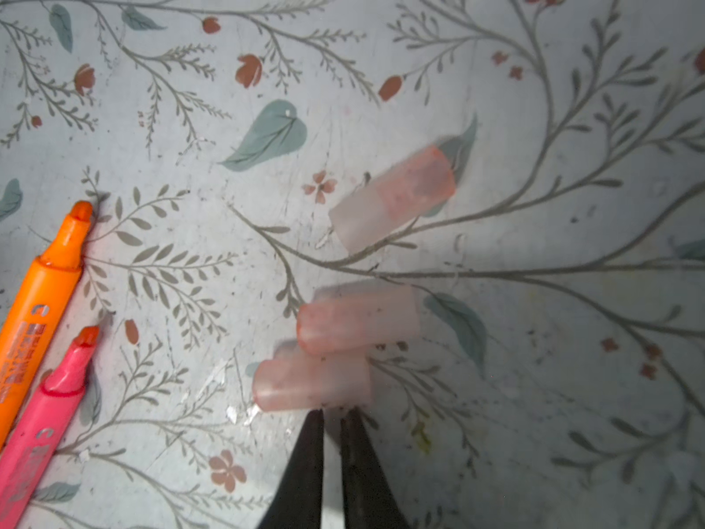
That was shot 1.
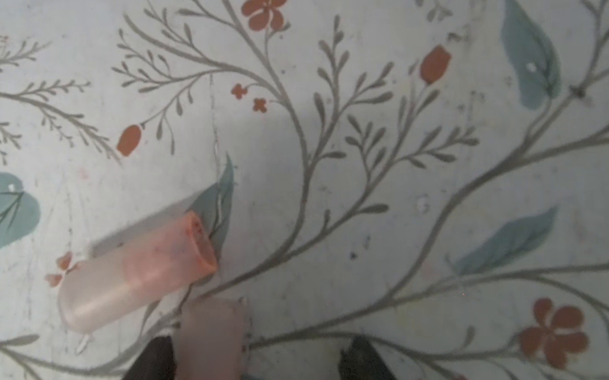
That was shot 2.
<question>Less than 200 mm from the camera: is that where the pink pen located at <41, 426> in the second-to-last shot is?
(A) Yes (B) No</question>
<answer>A</answer>
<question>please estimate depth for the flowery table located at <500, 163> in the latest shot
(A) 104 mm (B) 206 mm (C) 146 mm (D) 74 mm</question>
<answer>A</answer>
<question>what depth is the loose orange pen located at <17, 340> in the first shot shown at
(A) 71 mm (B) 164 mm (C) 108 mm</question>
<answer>C</answer>
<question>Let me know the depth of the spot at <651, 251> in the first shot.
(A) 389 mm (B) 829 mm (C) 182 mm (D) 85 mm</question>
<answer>D</answer>
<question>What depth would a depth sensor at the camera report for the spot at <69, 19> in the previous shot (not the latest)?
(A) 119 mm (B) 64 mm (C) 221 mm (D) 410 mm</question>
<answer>A</answer>
